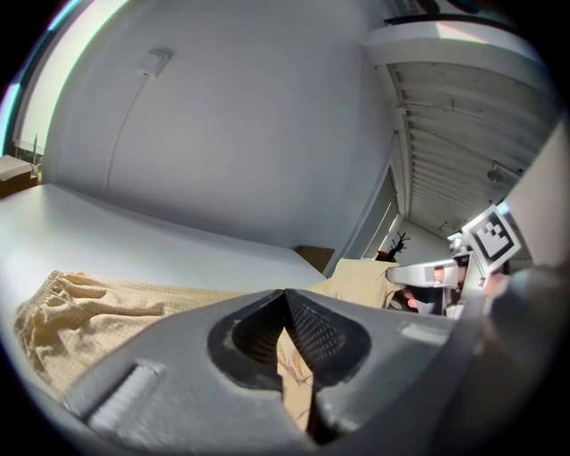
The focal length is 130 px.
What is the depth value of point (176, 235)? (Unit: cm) 36.0 cm
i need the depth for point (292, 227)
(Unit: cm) 87.0 cm
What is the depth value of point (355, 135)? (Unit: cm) 85.3 cm
